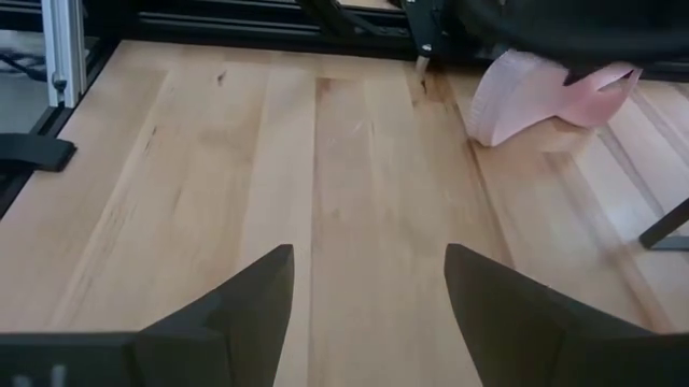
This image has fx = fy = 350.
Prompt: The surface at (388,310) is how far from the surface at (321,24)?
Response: 283 mm

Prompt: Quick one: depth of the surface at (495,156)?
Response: 298 mm

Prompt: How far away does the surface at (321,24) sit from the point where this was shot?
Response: 349 mm

